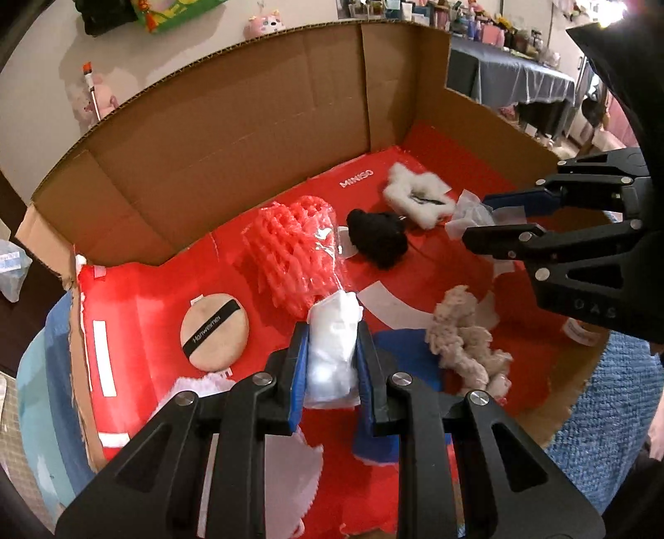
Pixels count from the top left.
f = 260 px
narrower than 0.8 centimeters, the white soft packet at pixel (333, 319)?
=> No
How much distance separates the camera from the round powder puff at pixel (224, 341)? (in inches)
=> 5.8 inches, roughly.
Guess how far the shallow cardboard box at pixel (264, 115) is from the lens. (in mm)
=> The camera is 158 millimeters from the shallow cardboard box at pixel (264, 115).
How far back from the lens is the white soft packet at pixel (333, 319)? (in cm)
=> It's about 10.8 centimeters away.
